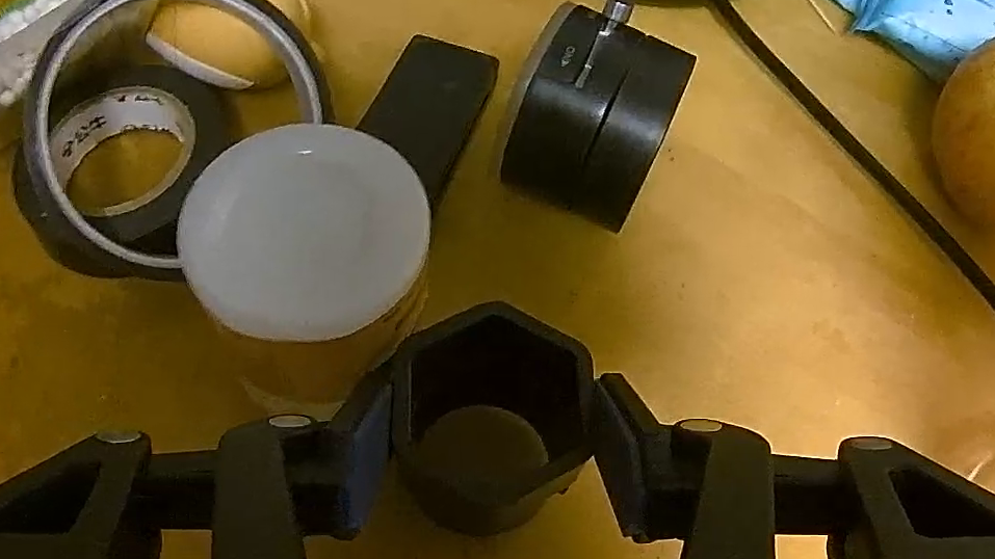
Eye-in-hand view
Treating the image as a 2D array with row 0 at the bottom, is the flat black block at (435,108) in a higher-numbered row than the white-lidded jar?
Yes.
To centre the white-lidded jar in the shot, which way should the camera pan, right or left?
Left.
Would the lens need a shorter focus distance for the white-lidded jar than for the flat black block at (435,108)?
Yes.
Turn the image upside down: which of the flat black block at (435,108) or the white-lidded jar would now appear lower?
The flat black block.
On the horizontal interval spanning the centers of the flat black block at (435,108) and the black caster wheel, which end, left or right, is the black caster wheel at?
Right.
If the camera may only move in a straight line, which of the white-lidded jar or the flat black block at (435,108) is the shorter trip to bump?
The white-lidded jar.
